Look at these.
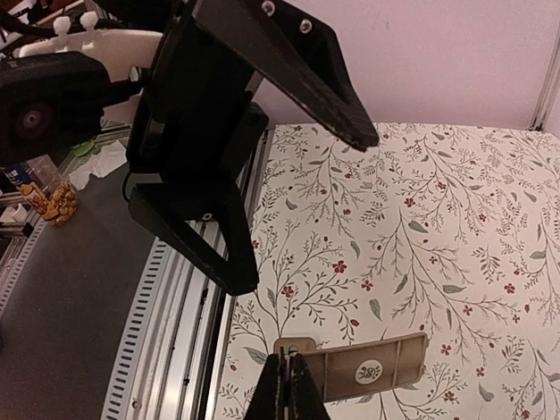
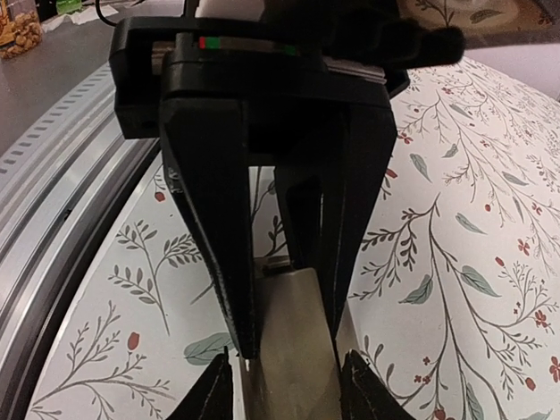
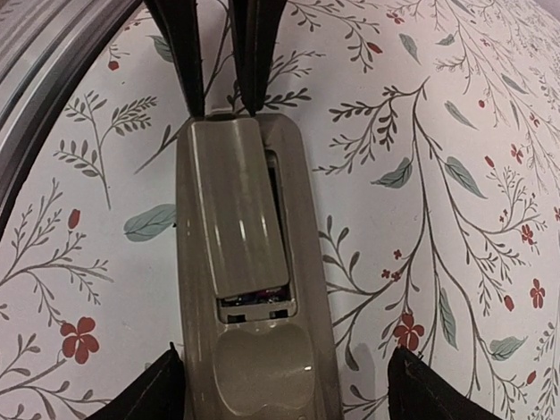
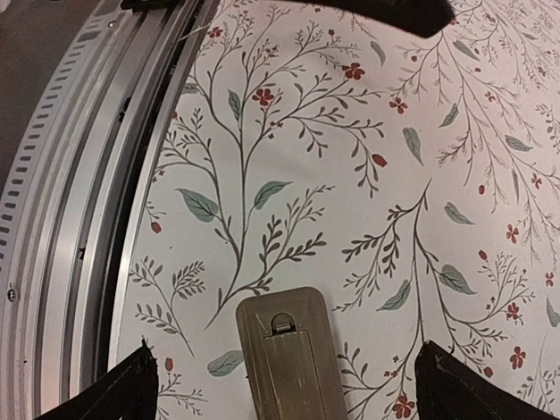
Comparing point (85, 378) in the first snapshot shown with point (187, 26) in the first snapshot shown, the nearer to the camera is point (187, 26) in the first snapshot shown.
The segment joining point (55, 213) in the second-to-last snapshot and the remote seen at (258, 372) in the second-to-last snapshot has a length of 10.5 cm.
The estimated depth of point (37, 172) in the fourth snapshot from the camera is 20.0 cm.
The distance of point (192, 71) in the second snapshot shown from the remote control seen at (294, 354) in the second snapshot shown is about 8.7 cm.
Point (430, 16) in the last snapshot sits 7.0 cm from the camera.
